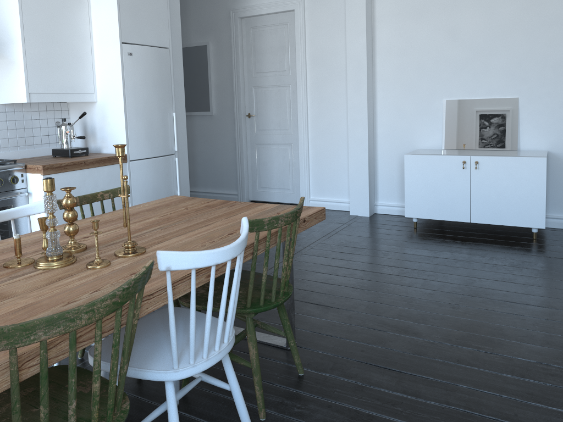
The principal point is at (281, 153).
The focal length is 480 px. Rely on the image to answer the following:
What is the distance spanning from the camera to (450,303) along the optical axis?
2963mm

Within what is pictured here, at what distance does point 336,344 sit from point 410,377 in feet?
1.44

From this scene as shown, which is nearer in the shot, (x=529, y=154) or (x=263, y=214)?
(x=263, y=214)

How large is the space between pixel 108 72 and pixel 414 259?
2953 millimetres

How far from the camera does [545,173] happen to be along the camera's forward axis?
13.4ft

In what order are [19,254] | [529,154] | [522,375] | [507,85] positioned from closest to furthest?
[19,254]
[522,375]
[507,85]
[529,154]

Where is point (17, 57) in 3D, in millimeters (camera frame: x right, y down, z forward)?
(-1993, -724, 3652)

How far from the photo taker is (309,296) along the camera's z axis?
315cm

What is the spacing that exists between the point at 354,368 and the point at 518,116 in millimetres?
3315

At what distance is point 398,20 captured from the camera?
16.7ft

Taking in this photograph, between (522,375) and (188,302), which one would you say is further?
(522,375)

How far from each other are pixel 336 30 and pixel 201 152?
2468mm

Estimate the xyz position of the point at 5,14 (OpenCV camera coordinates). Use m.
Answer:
(-2.09, -1.05, 3.67)

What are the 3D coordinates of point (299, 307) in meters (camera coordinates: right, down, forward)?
(0.11, 0.95, 2.98)

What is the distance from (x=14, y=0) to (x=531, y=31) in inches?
173

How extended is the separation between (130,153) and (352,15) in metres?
2.70

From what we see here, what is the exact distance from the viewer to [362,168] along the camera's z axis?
5.26 m

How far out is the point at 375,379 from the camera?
219 cm

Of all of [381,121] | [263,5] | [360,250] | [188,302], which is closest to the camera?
[188,302]

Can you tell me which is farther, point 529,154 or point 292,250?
point 529,154

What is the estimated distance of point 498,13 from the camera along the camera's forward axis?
15.2 feet

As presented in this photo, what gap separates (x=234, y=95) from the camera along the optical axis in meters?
6.18

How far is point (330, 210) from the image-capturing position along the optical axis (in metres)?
5.65
